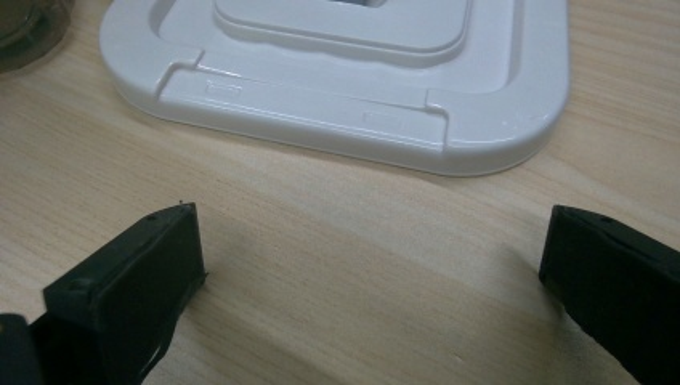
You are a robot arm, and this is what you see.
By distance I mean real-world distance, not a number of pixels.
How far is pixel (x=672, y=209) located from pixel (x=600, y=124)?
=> approx. 34 mm
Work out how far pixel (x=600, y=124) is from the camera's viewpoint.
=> approx. 121 mm
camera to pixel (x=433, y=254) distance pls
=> approx. 100 mm
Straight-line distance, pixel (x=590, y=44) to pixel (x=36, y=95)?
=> approx. 215 mm
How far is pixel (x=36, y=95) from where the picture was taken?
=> approx. 129 mm
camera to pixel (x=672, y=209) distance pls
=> approx. 106 mm
